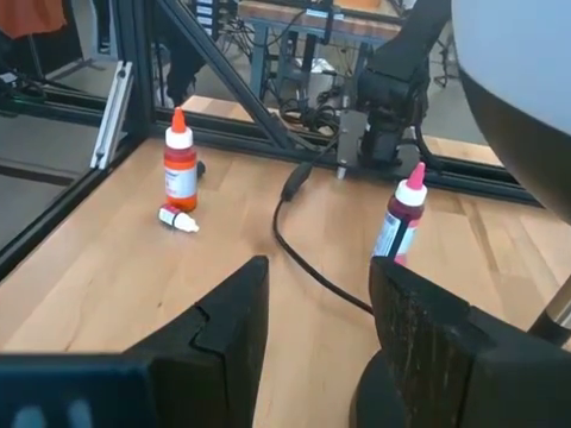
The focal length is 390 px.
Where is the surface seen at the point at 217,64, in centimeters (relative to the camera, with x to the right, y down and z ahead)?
(-8.8, -19.3, 50.3)

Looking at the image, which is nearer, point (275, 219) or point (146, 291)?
point (146, 291)

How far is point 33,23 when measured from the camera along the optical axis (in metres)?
2.372

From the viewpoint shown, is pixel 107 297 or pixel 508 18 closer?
pixel 508 18

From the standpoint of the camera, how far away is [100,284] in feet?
1.143

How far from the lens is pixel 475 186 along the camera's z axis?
0.550 metres

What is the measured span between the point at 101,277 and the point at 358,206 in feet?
0.999

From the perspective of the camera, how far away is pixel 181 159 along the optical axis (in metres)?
0.404

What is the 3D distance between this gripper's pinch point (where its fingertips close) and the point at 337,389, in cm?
22.1

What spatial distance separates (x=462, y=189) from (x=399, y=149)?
0.106 metres

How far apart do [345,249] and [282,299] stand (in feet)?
0.346

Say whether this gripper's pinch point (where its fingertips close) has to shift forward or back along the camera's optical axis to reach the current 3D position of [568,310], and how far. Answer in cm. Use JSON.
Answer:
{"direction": "forward", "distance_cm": 6.5}

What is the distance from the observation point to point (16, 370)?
36mm

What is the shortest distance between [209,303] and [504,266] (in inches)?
17.54

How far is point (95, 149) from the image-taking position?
0.501m

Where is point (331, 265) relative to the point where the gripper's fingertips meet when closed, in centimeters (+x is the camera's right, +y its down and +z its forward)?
(3.6, 3.5, 29.6)

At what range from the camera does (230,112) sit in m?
0.668

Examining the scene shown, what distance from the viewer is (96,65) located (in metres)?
2.939

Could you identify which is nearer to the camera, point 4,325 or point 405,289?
point 405,289

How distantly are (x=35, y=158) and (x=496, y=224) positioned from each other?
2045 millimetres

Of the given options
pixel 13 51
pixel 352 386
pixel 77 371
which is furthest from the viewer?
pixel 13 51

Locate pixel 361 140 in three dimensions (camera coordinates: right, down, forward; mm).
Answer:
(111, -108, 574)

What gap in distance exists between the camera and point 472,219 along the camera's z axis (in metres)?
0.504

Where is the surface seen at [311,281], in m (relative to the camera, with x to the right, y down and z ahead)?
(0.025, 0.066, 0.382)

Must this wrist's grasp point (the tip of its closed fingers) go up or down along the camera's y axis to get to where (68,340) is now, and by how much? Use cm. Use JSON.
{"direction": "down", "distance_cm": 8.0}

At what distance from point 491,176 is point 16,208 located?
5.657ft

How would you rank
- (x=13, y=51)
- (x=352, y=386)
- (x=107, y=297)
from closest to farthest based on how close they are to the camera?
(x=352, y=386), (x=107, y=297), (x=13, y=51)
